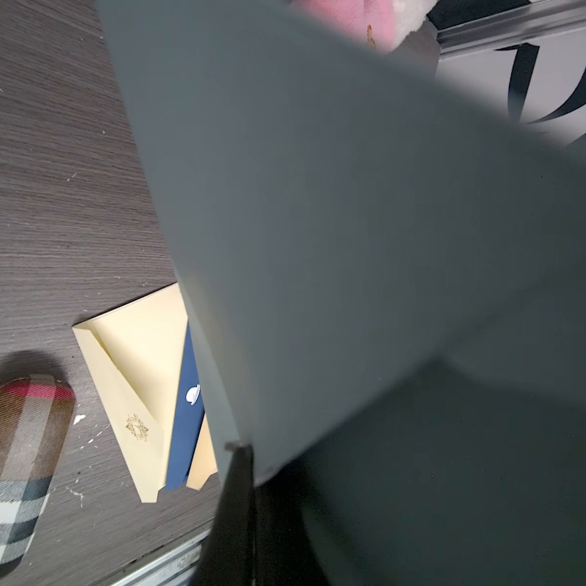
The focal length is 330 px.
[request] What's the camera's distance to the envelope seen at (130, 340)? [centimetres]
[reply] 31.2
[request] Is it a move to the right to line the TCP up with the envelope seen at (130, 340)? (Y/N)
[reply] N
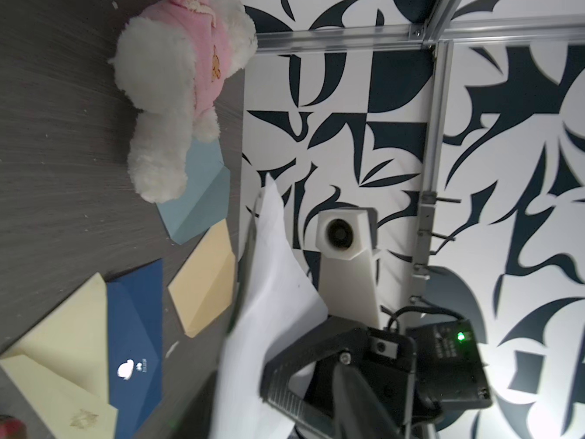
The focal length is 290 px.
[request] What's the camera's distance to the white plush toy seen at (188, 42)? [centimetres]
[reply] 24.6
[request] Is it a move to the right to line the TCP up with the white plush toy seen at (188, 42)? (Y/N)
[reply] N
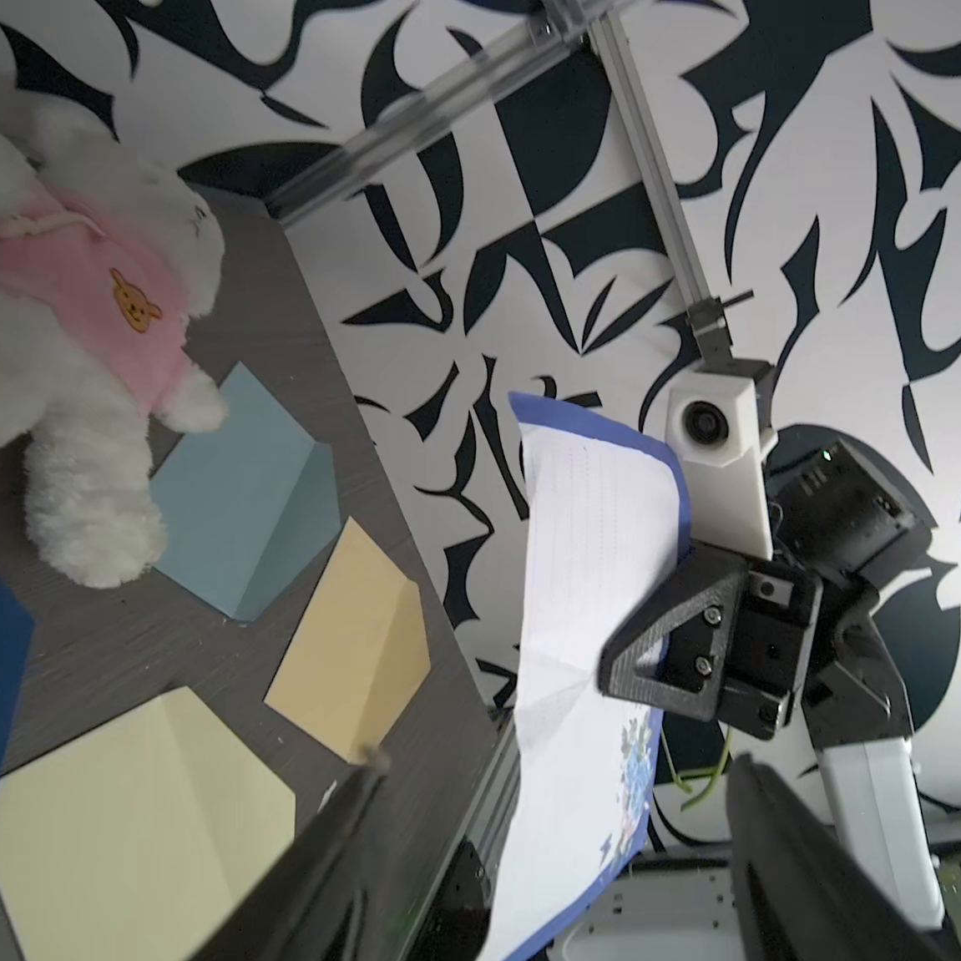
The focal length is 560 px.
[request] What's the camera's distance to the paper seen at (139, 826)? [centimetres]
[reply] 37.1
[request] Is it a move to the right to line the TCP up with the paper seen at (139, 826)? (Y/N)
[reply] N
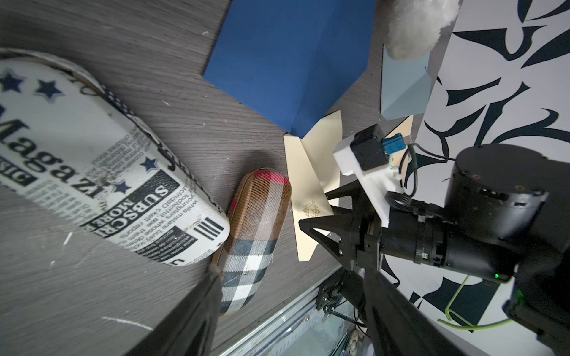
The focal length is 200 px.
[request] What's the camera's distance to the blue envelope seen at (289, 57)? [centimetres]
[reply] 20.0
